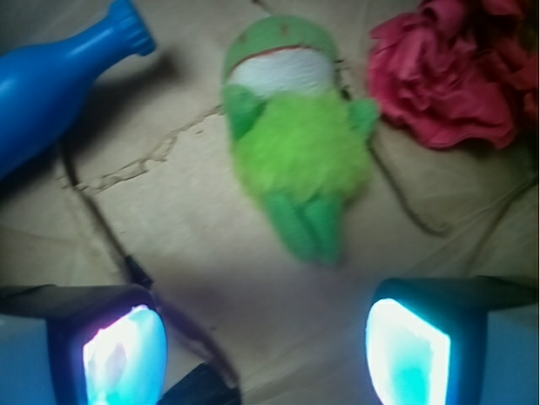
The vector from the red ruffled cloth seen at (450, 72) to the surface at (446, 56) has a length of 5 millimeters.
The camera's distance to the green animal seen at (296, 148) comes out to 75 millimeters.
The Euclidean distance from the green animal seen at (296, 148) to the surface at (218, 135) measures 41 millimeters.
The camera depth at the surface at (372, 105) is 80 millimeters.
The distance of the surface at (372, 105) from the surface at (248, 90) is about 36 millimeters.
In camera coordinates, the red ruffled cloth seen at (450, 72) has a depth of 75 millimeters.
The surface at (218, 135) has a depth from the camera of 105 millimeters.
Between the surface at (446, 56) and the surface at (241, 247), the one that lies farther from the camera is the surface at (241, 247).
